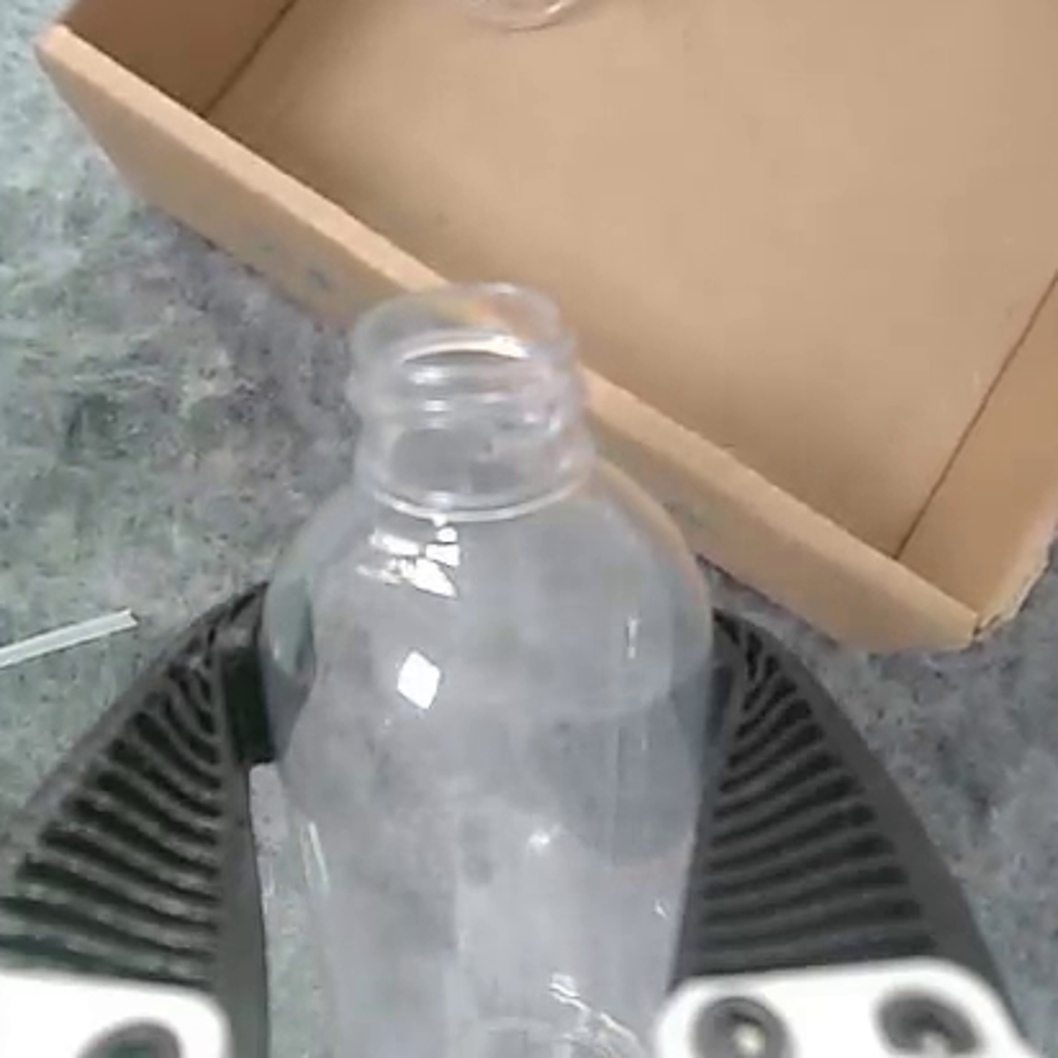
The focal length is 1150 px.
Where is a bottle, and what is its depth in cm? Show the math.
Location: (486, 622)
Edges: (268, 671), (707, 671)
Span in pixels = 707 - 268 = 439 px
Actual span ~ 4.4 cm
Depth = focal length * actual span / span in pixels = 1150 * 4.4 / 439 = 11.5 cm
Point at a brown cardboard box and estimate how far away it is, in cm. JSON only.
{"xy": [892, 132], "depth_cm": 23.0}
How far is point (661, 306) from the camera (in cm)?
22.0
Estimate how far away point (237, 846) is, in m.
0.10
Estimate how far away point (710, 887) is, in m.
0.09
